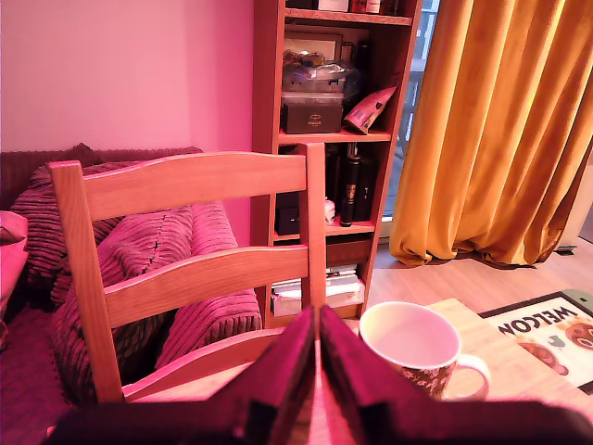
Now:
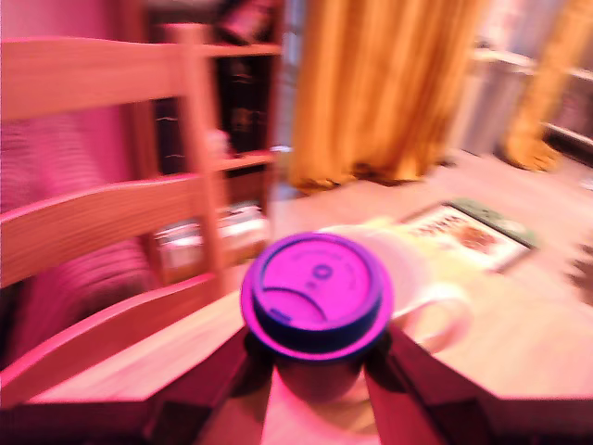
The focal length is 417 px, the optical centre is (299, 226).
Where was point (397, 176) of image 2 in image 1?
[504, 259]
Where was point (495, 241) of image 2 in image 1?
out of view
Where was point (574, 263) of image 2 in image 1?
out of view
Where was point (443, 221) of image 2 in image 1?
[550, 311]
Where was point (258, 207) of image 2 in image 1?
[356, 272]
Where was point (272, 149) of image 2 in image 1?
[377, 221]
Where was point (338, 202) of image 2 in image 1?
[437, 277]
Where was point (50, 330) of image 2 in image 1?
[185, 348]
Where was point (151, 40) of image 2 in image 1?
[286, 128]
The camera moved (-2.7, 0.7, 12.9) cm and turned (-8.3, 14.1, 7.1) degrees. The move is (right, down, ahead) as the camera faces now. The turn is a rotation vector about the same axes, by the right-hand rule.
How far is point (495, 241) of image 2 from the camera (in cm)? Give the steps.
Same point in image 1: out of view, so can't triangulate
Estimated depth ≈ 171.5 cm
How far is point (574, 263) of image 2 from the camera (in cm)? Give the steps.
Same point in image 1: out of view, so can't triangulate
Estimated depth ≈ 164.3 cm
